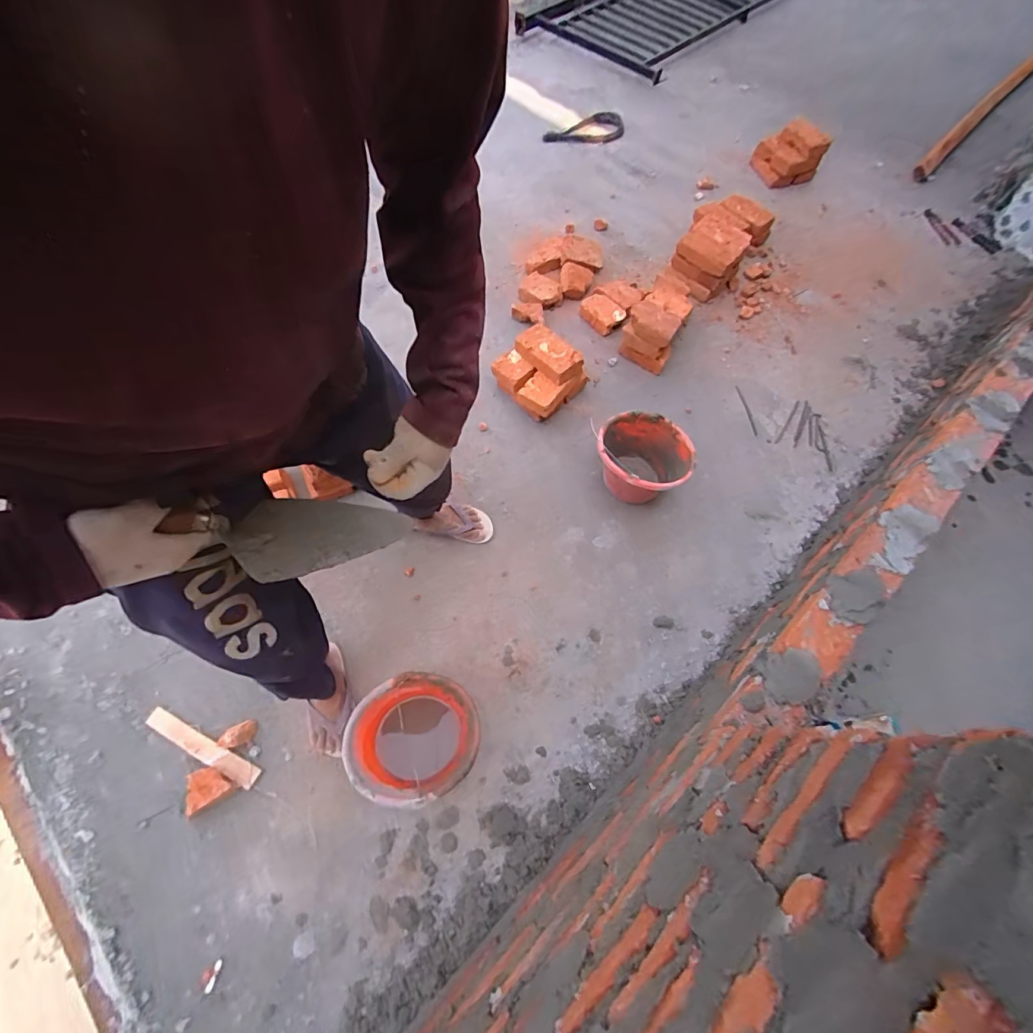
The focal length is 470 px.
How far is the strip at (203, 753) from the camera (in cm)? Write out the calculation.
Edge pixels: (148, 716), (255, 782)
Actual span ≈ 26.7 cm
Apparent span = √((255 - 148)² + (782 - 716)²) = 126 px
Depth = focal length · actual span / apparent span = 470 · 26.7 / 126 = 99.6 cm
